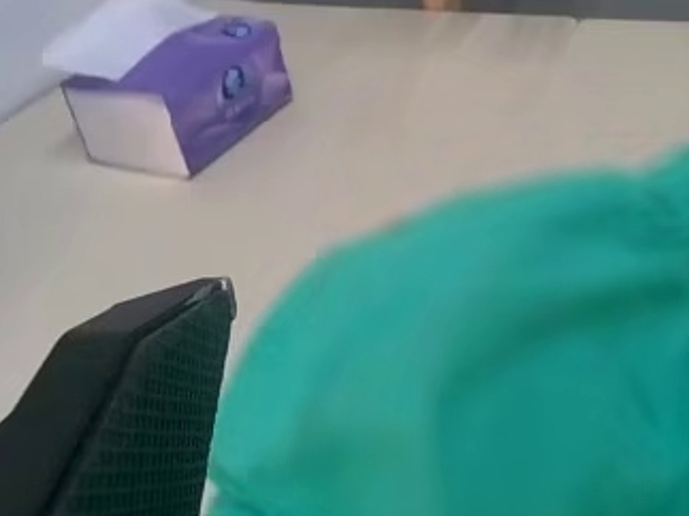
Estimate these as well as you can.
[INFO] point (555, 52) distance from lens: 0.632 meters.
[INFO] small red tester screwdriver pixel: Small red tester screwdriver not found.
[INFO] estimated depth of the tissue box located at (175, 86): 0.555 meters.
